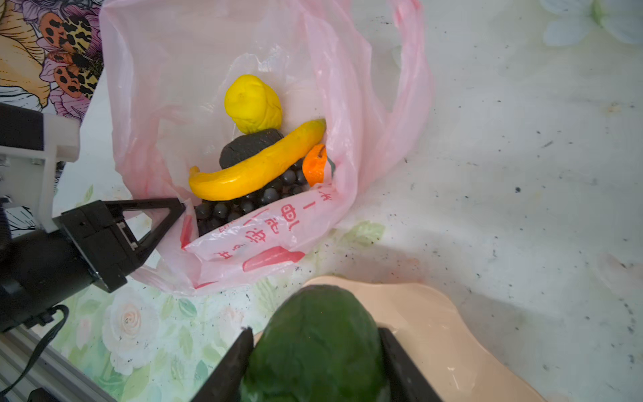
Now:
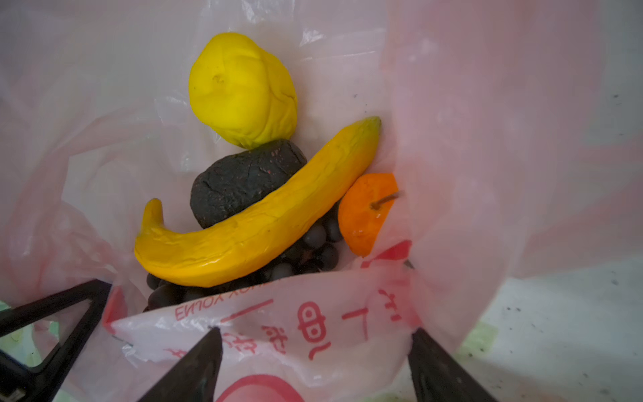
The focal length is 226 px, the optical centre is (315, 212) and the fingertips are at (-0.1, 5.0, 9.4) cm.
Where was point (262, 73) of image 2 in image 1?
[263, 93]
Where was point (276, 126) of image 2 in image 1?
[269, 120]
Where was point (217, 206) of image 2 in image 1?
[235, 158]
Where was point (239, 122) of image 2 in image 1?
[251, 116]
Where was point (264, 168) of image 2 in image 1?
[262, 139]
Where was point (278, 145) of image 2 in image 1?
[270, 130]
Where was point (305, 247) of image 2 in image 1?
[284, 183]
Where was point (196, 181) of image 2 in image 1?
[222, 147]
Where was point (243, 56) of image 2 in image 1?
[254, 85]
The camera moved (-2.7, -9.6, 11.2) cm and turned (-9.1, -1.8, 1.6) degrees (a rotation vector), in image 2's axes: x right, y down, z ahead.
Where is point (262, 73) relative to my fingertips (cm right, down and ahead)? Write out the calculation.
Match in image 1: (263, 93)
Lens distortion: small, but non-square pixels can throw off triangulation
Depth ≈ 13.2 cm
Right of the camera ≈ -3.1 cm
Down from the camera ≈ -7.7 cm
Offset = (right, down, depth) - fingertips = (-3.1, -7.7, 13.2) - (-0.1, 5.0, 9.4) = (-3.0, -12.7, 3.8) cm
Would the fingertips close on that exact spot? no
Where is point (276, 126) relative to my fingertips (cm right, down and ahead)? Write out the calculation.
Match in image 1: (269, 120)
Lens distortion: small, but non-square pixels can throw off triangulation
Depth ≈ 15.1 cm
Right of the camera ≈ -2.6 cm
Down from the camera ≈ -5.4 cm
Offset = (right, down, depth) - fingertips = (-2.6, -5.4, 15.1) - (-0.1, 5.0, 9.4) = (-2.5, -10.4, 5.7) cm
Would the fingertips close on that exact spot? no
